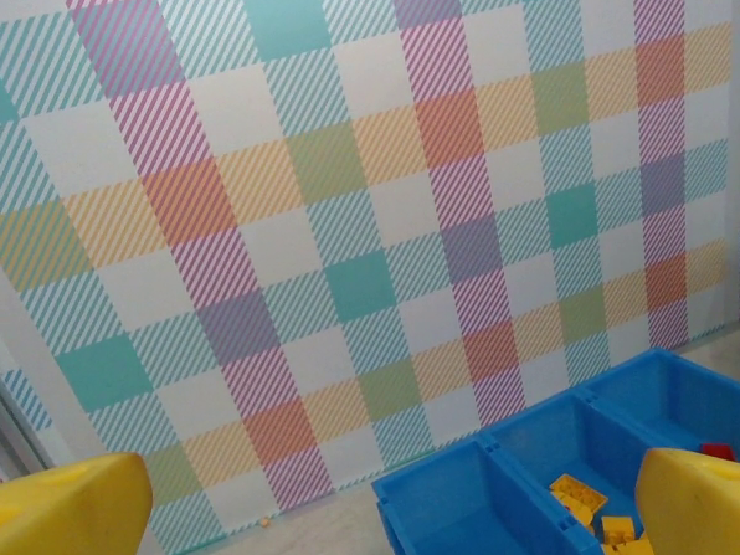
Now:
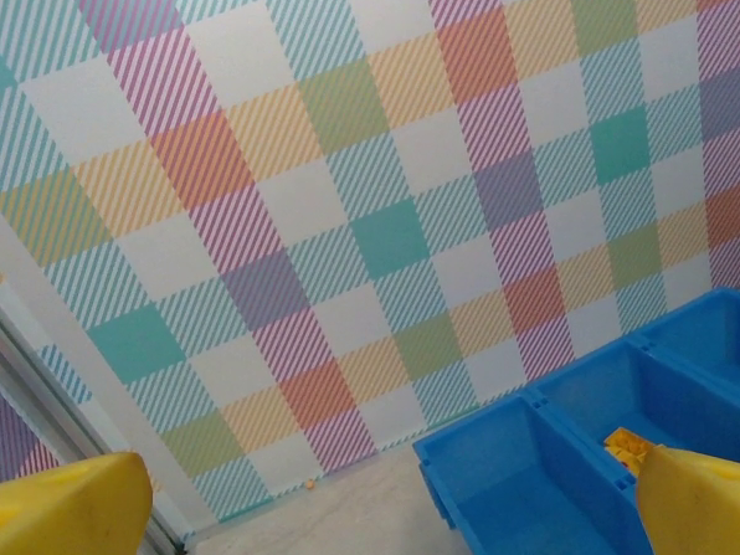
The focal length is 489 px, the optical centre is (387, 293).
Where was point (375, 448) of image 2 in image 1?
[332, 488]
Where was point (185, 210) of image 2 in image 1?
[168, 246]
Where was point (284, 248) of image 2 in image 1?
[260, 289]
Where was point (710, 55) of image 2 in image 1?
[650, 143]
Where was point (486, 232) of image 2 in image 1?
[449, 285]
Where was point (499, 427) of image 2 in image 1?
[454, 470]
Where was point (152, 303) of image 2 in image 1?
[125, 333]
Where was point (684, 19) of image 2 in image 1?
[628, 112]
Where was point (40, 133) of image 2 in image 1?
[35, 165]
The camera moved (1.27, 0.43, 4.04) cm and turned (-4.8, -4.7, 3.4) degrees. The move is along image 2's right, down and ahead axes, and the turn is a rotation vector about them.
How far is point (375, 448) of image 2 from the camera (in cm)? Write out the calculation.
Same point in image 1: (332, 488)
Lens distortion: small
Corrected for the turn = (332, 488) rotated by (4.8, 4.7, -3.4) degrees = (383, 443)
Shift in x = 383 - 375 = 8 px, too small to triangulate
Estimated depth ≈ 75.1 cm
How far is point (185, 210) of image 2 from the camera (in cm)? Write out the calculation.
Same point in image 1: (168, 246)
Lens distortion: small
Corrected for the turn = (168, 246) rotated by (4.8, 4.7, -3.4) degrees = (209, 218)
Shift in x = 209 - 185 = 24 px
Pixels from centre = 209 - 387 = -178 px
Depth = (focal length × move right - pixels from centre × move ahead) / shift = (489 × 1.27 - (-178) × 4.04) / 24 = (621.03 - (-719.12)) / 24 = 1340.15 / 24 = 55.8 cm
